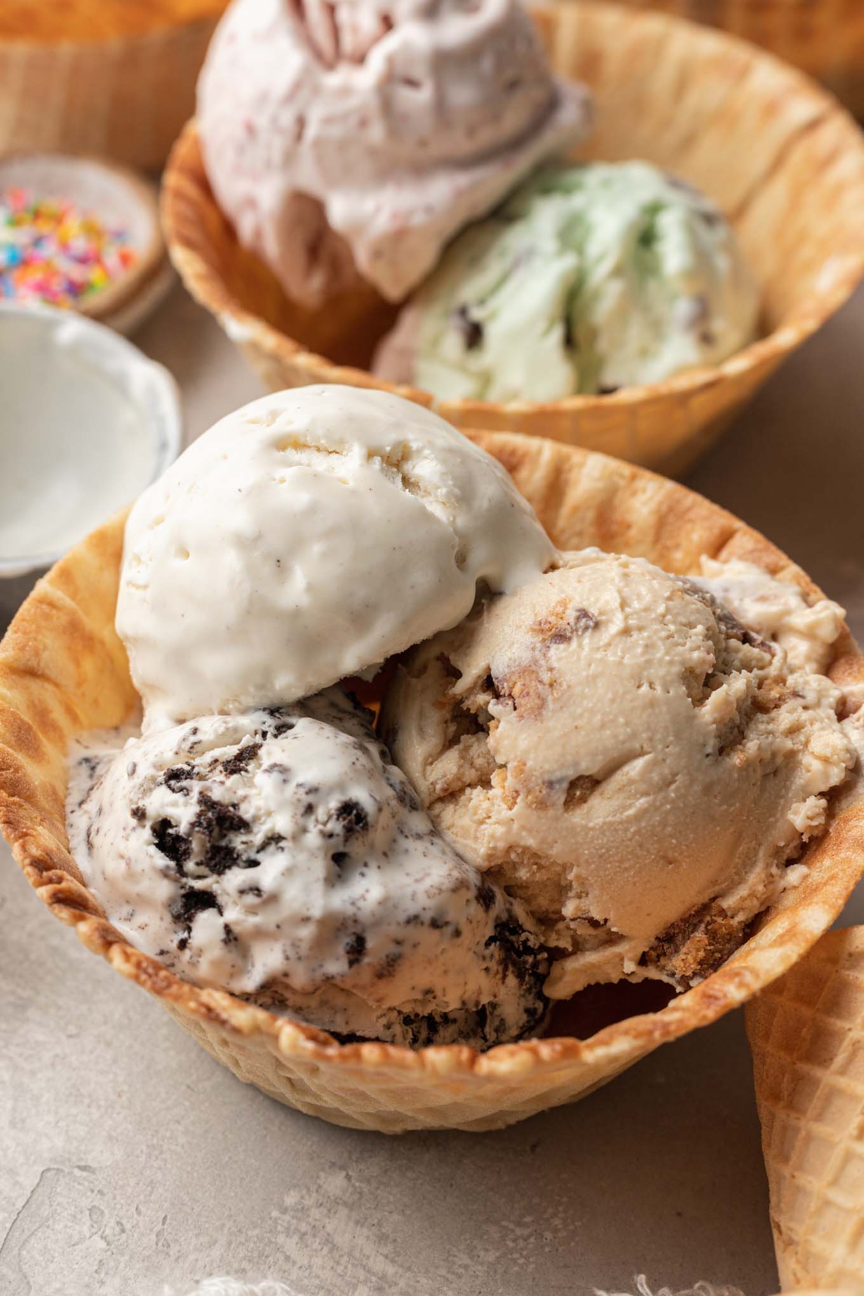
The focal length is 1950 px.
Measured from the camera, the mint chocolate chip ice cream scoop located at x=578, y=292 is 31 centimeters away.
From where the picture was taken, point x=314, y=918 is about 22 centimeters away.
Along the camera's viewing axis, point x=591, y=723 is 23 centimeters out.
